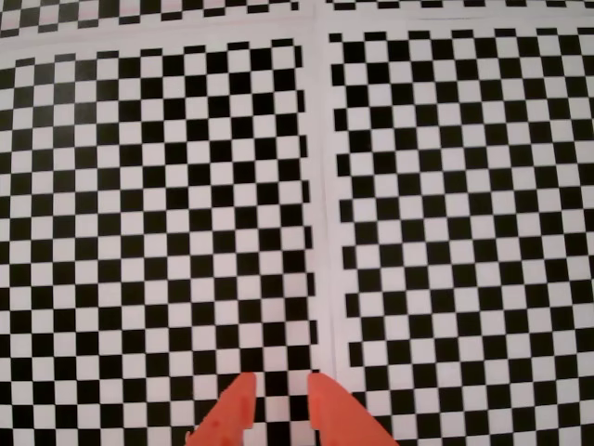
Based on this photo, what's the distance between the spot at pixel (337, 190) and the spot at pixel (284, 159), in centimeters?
1.9 centimeters
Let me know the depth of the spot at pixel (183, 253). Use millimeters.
99 millimeters
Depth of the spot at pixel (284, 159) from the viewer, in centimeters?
10.1 centimeters
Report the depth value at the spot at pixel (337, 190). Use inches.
3.9 inches
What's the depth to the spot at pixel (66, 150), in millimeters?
100 millimeters
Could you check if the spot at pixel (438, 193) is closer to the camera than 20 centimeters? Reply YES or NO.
YES
